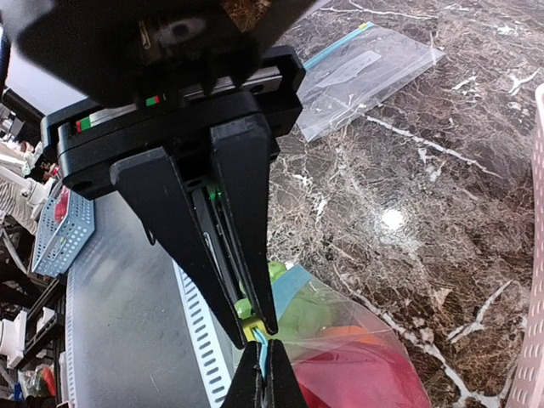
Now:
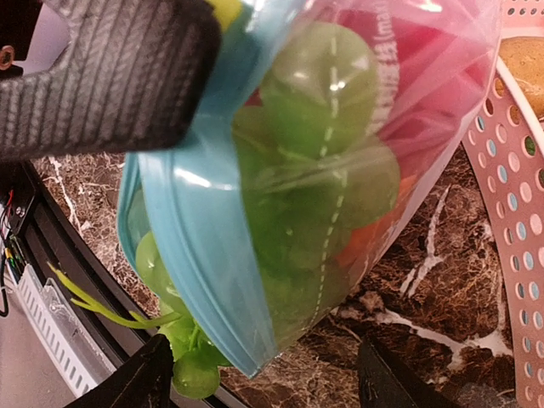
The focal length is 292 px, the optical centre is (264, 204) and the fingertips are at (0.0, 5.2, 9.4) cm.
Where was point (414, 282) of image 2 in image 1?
[458, 335]
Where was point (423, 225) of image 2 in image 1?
[482, 300]
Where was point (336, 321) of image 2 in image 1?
[399, 338]
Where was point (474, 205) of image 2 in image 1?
[523, 300]
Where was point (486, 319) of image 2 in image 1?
[494, 384]
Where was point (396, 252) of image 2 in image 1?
[456, 309]
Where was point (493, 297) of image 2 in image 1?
[506, 372]
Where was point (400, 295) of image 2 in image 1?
[446, 339]
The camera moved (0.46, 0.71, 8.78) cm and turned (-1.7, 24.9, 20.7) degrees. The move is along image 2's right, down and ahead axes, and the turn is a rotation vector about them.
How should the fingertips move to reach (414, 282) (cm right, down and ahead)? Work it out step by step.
Match in image 1: (458, 335)
Lens distortion: too large to triangulate
Estimated depth ≈ 14.6 cm
Right of the camera ≈ 8.5 cm
Down from the camera ≈ 4.4 cm
Offset = (right, down, depth) − fingertips = (8.5, 4.4, 14.6) − (0.0, 5.2, 9.4) = (8.5, -0.8, 5.2) cm
Is that point where the fingertips would close? no
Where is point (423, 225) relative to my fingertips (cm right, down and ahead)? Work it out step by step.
Match in image 1: (482, 300)
Lens distortion: too large to triangulate
Estimated depth ≈ 15.3 cm
Right of the camera ≈ 9.4 cm
Down from the camera ≈ 1.2 cm
Offset = (right, down, depth) − fingertips = (9.4, 1.2, 15.3) − (0.0, 5.2, 9.4) = (9.4, -4.0, 5.9) cm
Is that point where the fingertips would close? no
